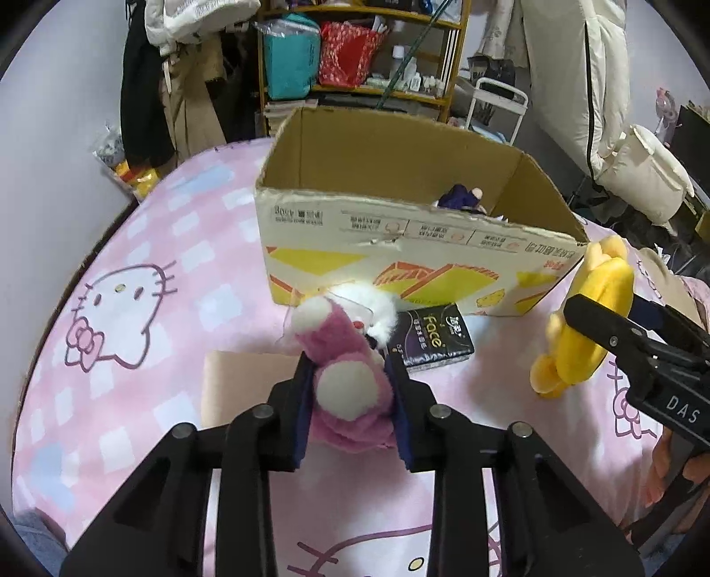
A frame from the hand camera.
Identify whichever of the pink Hello Kitty bedspread at pixel (133,311) and the surface at (232,403) lies farther from the camera. The pink Hello Kitty bedspread at pixel (133,311)
In this picture, how far from the camera is the white fluffy toy at pixel (377,306)? Give it in mm. 188 millimeters
Estimate, in the real 3D scene, the distance from the black tissue pack at pixel (431,340) to the pink plush bear at pixel (343,360). Give it in mm. 109 millimeters
Find the distance between the pink plush bear at pixel (343,360) and the camera. Give it in mm. 97 millimeters
Depth to the black tissue pack at pixel (431,340), please. Give it in mm. 188 millimeters
Please tell me the depth of the surface at (190,125) as seen from the camera. Give it in mm. 738 millimeters
